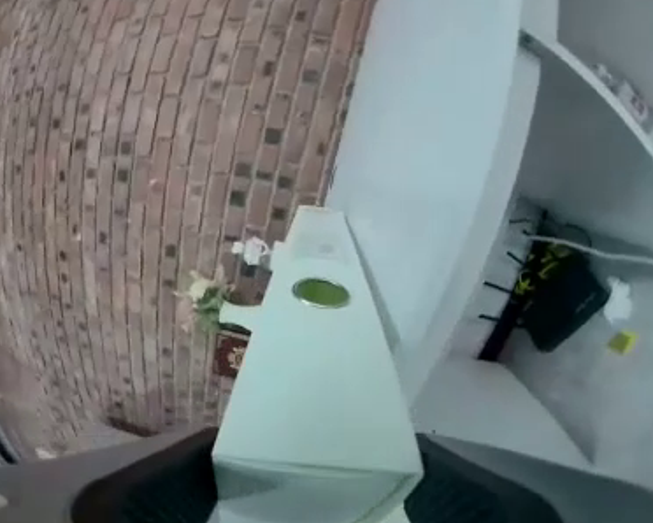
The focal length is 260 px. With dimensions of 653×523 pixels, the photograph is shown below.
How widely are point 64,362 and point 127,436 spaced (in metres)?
0.417

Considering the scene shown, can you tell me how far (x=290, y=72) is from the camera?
637 mm

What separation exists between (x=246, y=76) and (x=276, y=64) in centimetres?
8.4

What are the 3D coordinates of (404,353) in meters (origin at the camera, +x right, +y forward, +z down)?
(0.046, 0.144, 0.052)

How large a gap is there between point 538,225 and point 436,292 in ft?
2.697

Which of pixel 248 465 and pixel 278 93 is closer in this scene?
pixel 248 465

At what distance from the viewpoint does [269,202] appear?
0.713 metres

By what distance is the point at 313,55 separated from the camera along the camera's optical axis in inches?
24.81

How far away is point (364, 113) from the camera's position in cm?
40.6

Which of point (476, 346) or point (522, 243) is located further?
point (476, 346)

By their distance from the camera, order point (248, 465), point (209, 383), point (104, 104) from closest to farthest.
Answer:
point (248, 465) → point (104, 104) → point (209, 383)

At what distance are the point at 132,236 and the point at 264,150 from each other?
1.531 feet

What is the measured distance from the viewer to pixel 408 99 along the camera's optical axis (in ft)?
0.695

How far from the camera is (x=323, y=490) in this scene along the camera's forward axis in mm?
62

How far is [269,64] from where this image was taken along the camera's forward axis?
0.626m

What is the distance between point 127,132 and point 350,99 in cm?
62.4

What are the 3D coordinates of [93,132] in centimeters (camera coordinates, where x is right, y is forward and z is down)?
(-67.6, 60.1, -41.5)

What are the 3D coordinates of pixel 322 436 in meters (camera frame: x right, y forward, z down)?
(-0.001, 0.070, 0.053)

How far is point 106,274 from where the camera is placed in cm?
70.3

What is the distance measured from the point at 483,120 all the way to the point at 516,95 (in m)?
0.019

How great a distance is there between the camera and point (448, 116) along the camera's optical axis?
0.143 m

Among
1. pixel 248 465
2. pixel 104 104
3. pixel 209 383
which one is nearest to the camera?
pixel 248 465
